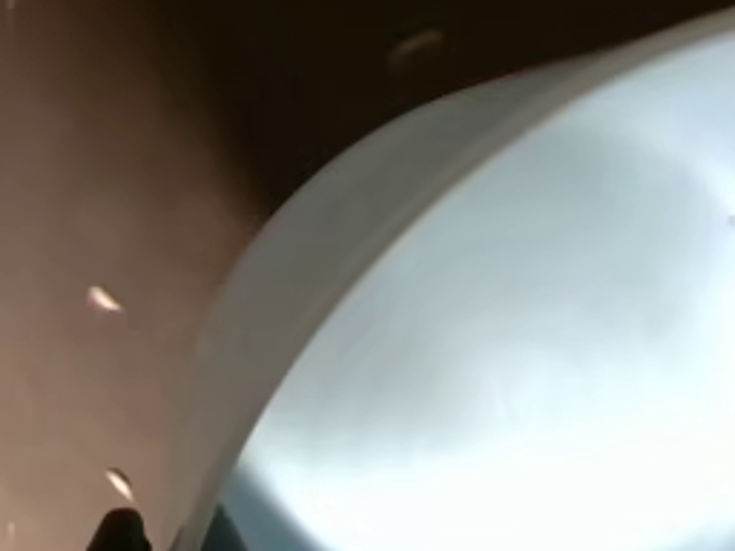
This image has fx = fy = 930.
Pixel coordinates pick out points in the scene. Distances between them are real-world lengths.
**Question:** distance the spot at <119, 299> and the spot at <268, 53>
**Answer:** about 2.3 inches

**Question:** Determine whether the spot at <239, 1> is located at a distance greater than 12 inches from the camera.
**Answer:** nope

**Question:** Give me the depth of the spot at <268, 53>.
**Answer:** about 7.3 inches

